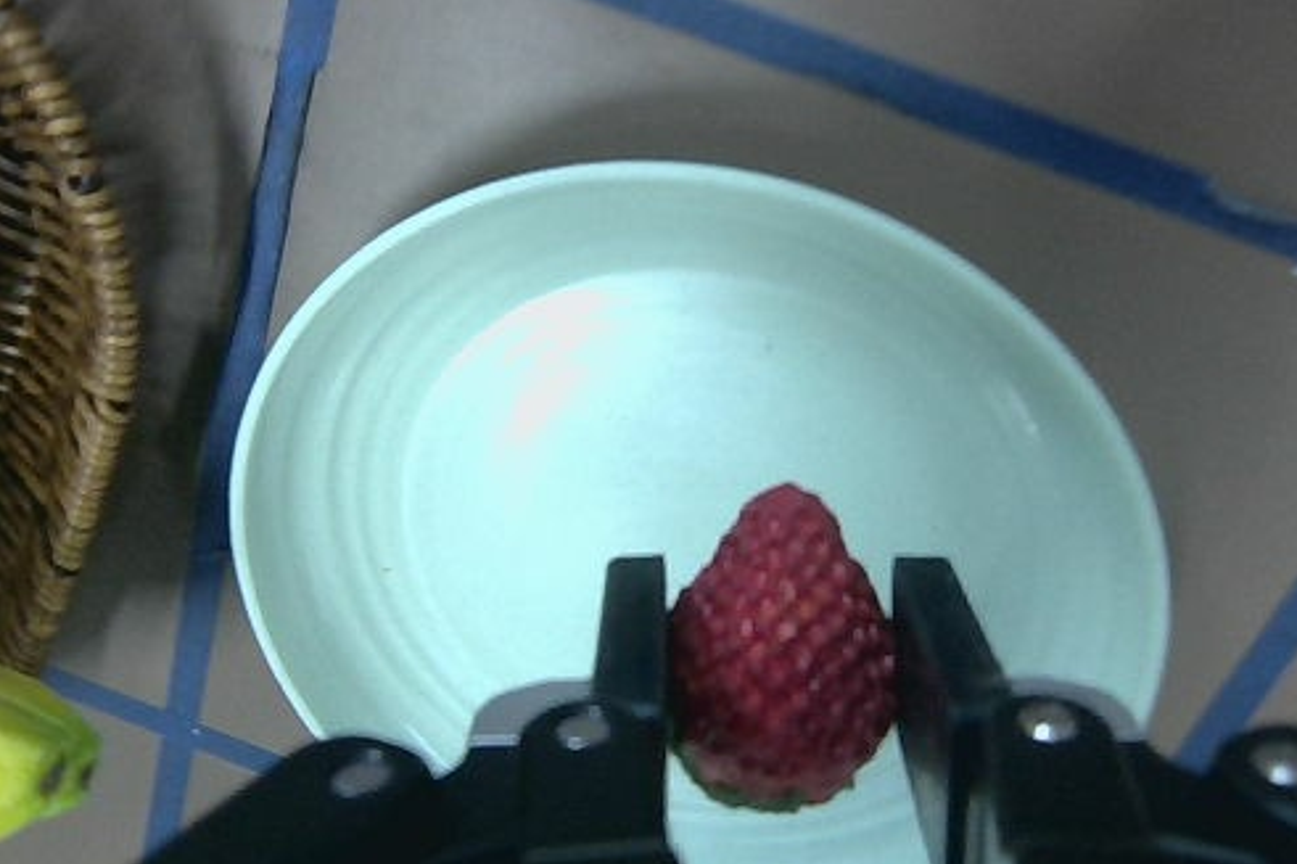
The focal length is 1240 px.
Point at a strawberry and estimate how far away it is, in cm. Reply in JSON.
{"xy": [783, 653], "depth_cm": 14.7}
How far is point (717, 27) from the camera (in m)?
0.236
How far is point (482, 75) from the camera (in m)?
0.248
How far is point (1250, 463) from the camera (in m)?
0.256
